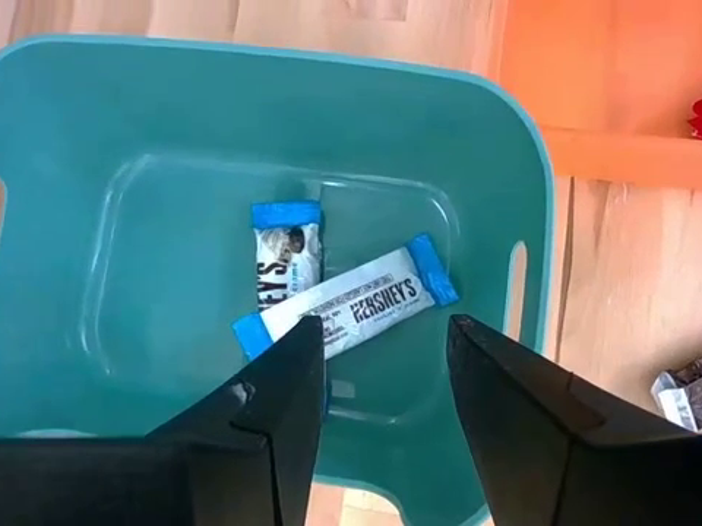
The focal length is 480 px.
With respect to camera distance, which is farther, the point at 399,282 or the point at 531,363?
the point at 399,282

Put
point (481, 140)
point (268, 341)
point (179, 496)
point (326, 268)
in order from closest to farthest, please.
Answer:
1. point (179, 496)
2. point (481, 140)
3. point (268, 341)
4. point (326, 268)

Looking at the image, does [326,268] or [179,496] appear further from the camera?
[326,268]

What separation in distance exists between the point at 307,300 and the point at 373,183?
65 mm

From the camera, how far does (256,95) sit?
0.580 feet

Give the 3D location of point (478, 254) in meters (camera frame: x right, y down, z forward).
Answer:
(0.054, -0.004, 0.201)

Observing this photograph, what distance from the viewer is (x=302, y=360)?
0.263ft

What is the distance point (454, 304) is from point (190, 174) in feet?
0.460

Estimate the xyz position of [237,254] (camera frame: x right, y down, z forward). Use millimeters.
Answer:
(-54, -4, 227)

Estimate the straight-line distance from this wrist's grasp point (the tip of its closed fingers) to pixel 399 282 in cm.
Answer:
10.1

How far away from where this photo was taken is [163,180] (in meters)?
0.232

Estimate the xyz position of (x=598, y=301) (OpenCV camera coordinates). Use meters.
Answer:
(0.113, 0.018, 0.215)

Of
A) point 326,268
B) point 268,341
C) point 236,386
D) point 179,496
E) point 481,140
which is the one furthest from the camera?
point 326,268

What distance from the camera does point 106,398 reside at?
0.683ft

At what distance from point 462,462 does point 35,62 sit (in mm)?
204

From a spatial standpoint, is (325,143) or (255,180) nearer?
(325,143)

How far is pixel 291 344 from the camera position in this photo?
0.087 metres

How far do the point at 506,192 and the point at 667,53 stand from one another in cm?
13.4

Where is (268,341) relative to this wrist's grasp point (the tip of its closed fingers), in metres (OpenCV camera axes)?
(-0.045, 0.014, 0.086)

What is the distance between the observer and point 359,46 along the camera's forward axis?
0.237 metres

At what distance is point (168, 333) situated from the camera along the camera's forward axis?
0.225m

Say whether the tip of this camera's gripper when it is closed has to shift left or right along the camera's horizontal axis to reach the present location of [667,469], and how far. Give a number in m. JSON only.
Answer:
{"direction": "right", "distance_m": 0.020}

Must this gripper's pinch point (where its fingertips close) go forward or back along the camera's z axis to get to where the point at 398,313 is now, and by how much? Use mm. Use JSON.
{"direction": "forward", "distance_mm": 98}

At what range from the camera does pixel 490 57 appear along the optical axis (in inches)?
9.08

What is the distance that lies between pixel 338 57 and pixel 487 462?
0.413 feet

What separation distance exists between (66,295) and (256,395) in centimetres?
19.0

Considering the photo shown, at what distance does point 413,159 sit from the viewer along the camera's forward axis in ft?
0.666
